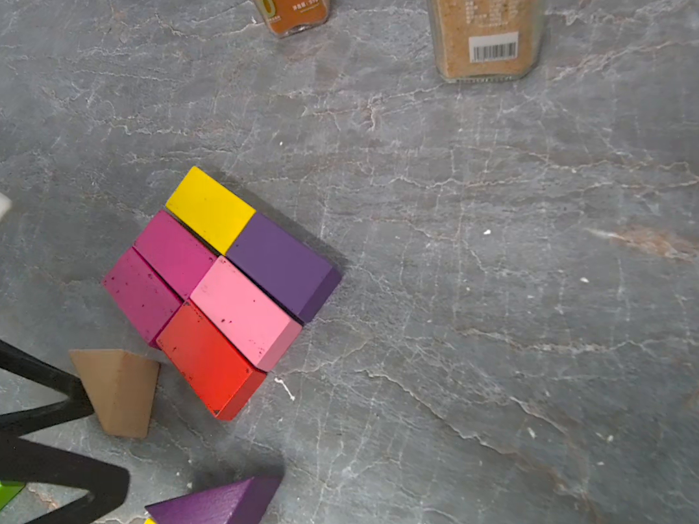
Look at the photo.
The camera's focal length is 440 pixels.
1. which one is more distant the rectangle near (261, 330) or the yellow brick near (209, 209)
The yellow brick.
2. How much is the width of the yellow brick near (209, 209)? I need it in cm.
Approximately 3.0 centimeters.
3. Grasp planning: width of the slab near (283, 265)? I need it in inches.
That'd be about 1.2 inches.
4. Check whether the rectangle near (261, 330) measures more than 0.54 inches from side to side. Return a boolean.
True
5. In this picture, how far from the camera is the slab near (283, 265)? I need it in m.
Somewhere near 0.227 meters.
